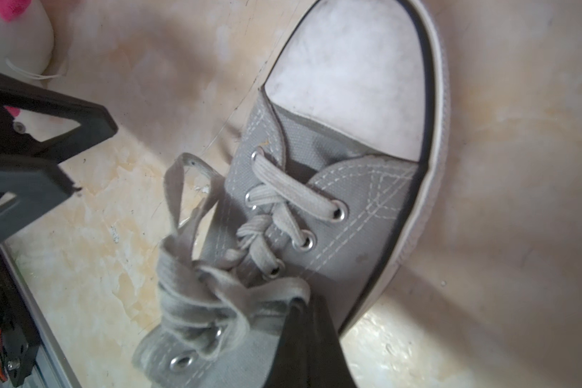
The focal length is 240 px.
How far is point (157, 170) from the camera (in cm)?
19.4
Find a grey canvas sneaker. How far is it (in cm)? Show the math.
Location: (325, 196)
Opposite edges: (147, 376), (440, 43)
Size in pixels = √((440 − 147)² + (376 − 43)²) = 444 px
Actual size ≈ 15.9 cm
Distance = focal length × actual size ÷ size in pixels = 240 × 15.9 ÷ 444 = 8.6 cm
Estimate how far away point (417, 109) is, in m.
0.085
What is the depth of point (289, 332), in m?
0.077
